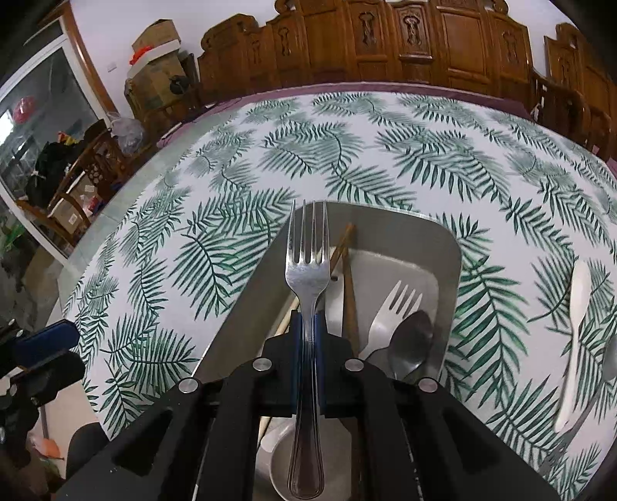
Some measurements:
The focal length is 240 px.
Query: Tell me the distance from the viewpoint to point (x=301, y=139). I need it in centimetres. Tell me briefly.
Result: Maybe 36.7 centimeters.
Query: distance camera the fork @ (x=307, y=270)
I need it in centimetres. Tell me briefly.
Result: About 14.8 centimeters.
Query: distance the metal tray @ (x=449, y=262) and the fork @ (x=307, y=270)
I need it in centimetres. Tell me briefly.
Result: Close to 9.5 centimeters.
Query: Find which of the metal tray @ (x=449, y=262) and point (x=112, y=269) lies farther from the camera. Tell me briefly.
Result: Probably point (x=112, y=269).
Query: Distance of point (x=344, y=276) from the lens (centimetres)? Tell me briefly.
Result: Depth: 19.1 centimeters.
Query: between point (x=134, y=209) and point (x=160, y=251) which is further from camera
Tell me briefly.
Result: Point (x=134, y=209) is the more distant one.
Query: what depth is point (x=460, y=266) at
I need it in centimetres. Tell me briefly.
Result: It's 11.7 centimeters away.
